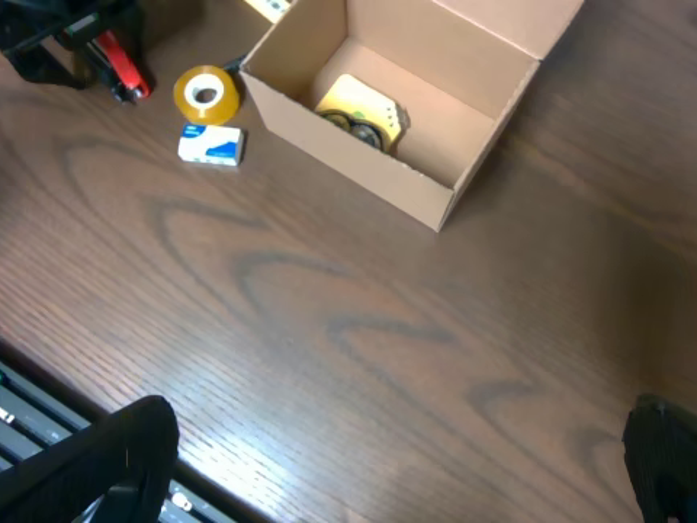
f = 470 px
[request] Which way, left or right, should a helper shove the yellow tape roll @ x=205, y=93, as seen by the camera, so the gap between it and the gripper grows?
[reply] left
[request] Mirror this picture across its vertical midline: is the yellow tape roll now right or left of centre?
[reply] right
